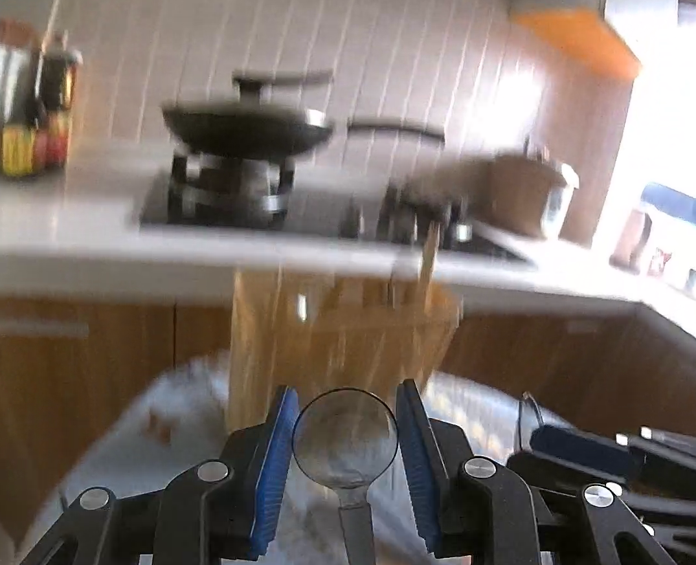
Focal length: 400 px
Estimate depth: the tan slatted utensil basket at (341, 347).

~28.6cm

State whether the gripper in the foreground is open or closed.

The gripper is open, with a gap between its two fingers.

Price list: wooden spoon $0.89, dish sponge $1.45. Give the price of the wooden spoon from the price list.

The wooden spoon costs $0.89.

depth of point (631, 232)

~113.8cm

farther from camera: point (560, 46) or the kitchen counter at (88, 236)?

Point (560, 46)

Which is closer: the black pan at (247, 129), point (348, 532)?

Point (348, 532)

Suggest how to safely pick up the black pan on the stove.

Lift it by its long handle.

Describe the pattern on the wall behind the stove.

Tiles with pale lines between them

